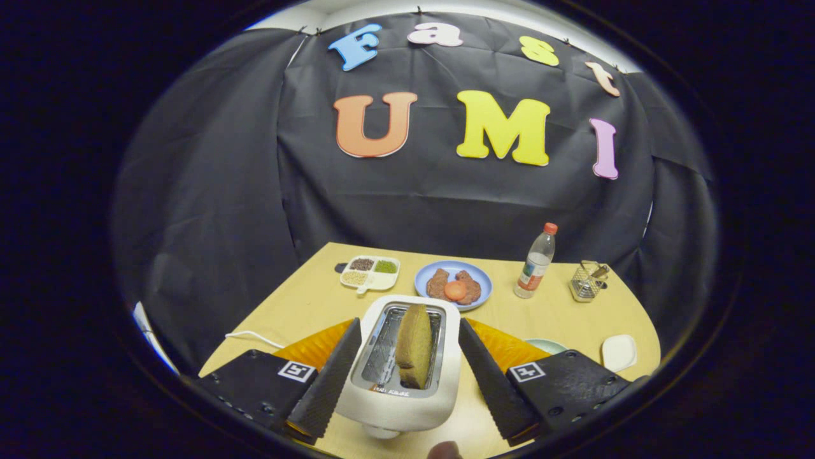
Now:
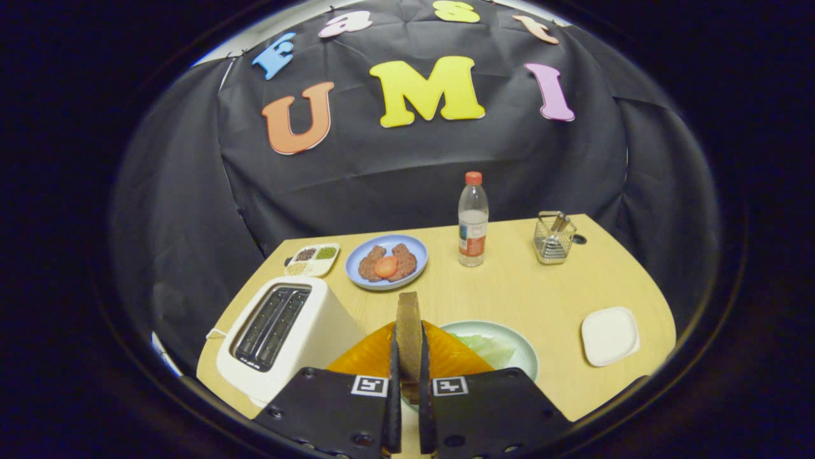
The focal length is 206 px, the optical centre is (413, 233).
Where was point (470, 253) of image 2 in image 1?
[529, 287]
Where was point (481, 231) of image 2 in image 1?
[543, 271]
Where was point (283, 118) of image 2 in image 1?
[357, 117]
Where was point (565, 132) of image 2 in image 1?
[606, 189]
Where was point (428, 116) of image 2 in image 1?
[500, 154]
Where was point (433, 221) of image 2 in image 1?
[485, 253]
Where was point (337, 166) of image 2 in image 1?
[405, 181]
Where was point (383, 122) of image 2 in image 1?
[459, 150]
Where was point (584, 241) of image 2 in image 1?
[605, 286]
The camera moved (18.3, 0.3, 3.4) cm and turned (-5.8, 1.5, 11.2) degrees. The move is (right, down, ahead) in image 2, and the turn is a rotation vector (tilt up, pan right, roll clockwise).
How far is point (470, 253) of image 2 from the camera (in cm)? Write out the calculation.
Same point in image 1: (529, 287)
Lens distortion: too large to triangulate
Estimated depth ≈ 44.9 cm
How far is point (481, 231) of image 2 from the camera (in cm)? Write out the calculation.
Same point in image 1: (543, 271)
Lens distortion: too large to triangulate
Estimated depth ≈ 41.6 cm
